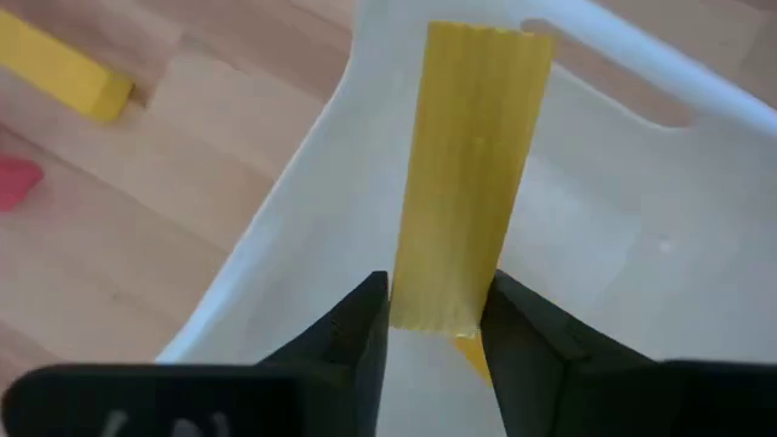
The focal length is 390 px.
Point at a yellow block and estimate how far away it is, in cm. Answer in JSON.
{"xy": [85, 85], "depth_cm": 18.8}
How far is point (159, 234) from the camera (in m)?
0.197
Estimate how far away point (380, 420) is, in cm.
18.6
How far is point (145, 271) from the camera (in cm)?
19.8
